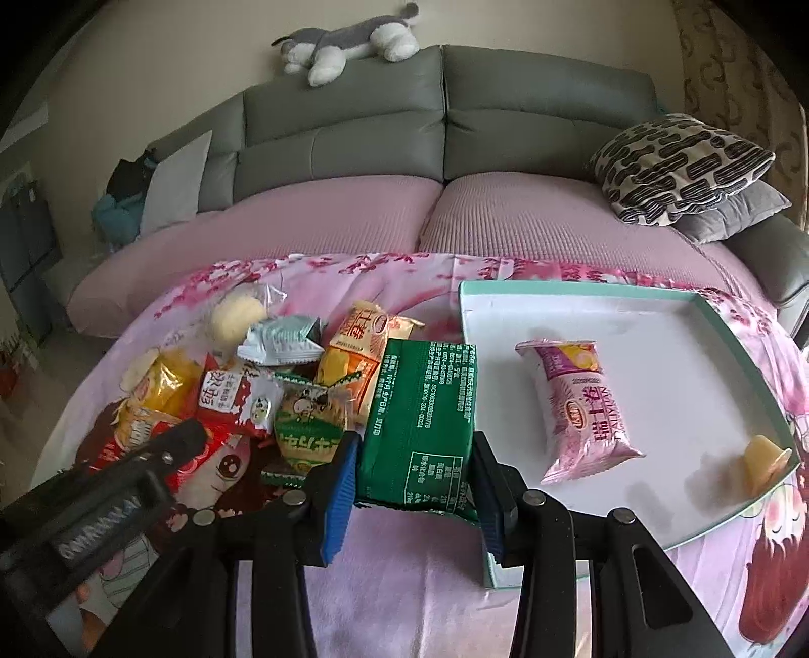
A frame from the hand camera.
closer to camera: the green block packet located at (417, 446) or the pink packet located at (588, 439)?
The green block packet.
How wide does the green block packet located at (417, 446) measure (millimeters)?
40 mm.
